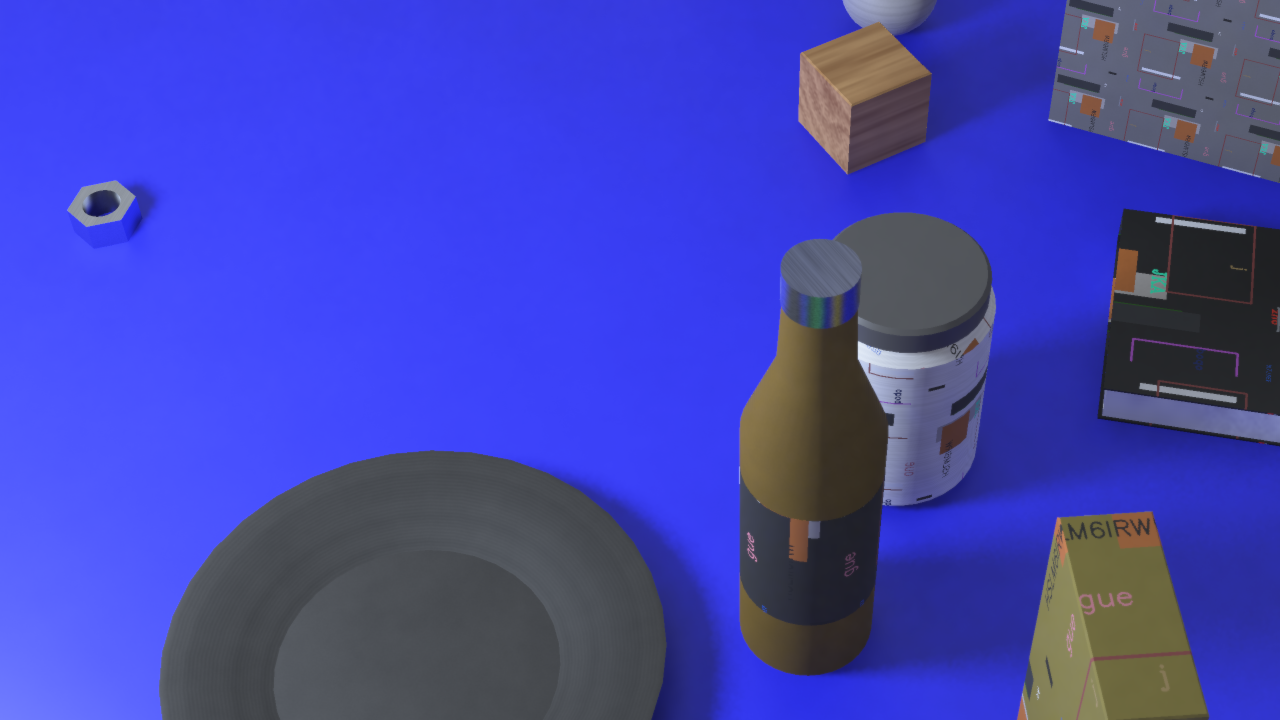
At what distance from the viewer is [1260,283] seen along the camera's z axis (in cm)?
101.4

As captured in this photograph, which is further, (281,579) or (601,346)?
(601,346)

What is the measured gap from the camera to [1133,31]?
1.063 m

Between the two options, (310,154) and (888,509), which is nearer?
(888,509)

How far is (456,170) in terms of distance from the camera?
1.123 meters

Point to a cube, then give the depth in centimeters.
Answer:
(863, 97), 107.4 centimeters

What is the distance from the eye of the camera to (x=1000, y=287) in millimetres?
1050

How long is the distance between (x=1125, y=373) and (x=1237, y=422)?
0.058 m

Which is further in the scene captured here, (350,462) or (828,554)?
(350,462)

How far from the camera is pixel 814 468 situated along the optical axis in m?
0.792

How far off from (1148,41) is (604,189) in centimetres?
30.0

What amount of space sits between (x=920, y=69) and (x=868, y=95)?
0.116 feet

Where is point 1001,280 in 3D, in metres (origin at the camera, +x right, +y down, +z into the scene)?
(0.188, -0.041, 1.053)

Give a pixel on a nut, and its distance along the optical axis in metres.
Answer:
(99,205), 1.105 metres

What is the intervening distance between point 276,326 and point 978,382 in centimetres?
37.0

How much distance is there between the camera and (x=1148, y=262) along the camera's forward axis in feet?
3.367

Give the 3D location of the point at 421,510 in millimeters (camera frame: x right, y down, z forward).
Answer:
(-103, 71, 955)

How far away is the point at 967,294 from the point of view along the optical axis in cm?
87.9

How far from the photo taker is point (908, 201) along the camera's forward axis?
1.094m
